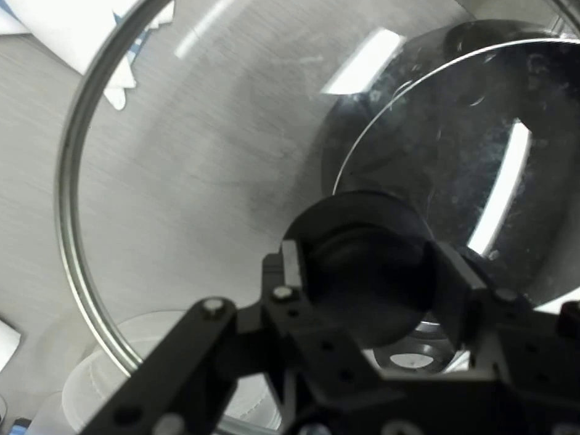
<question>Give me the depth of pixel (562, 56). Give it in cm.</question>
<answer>27.6 centimetres</answer>
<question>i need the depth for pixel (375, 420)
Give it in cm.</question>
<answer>7.5 centimetres</answer>
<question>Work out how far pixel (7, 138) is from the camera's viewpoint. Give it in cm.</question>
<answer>40.2 centimetres</answer>
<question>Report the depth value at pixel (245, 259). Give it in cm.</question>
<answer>48.0 centimetres</answer>
